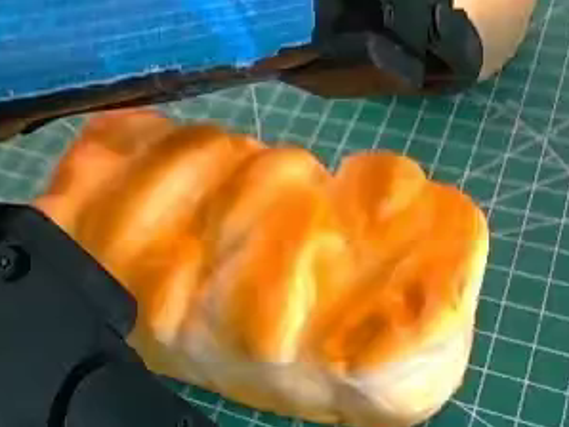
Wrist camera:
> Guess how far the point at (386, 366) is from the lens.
139mm
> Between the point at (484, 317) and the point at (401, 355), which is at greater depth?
the point at (484, 317)
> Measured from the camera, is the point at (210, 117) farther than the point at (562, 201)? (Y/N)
Y
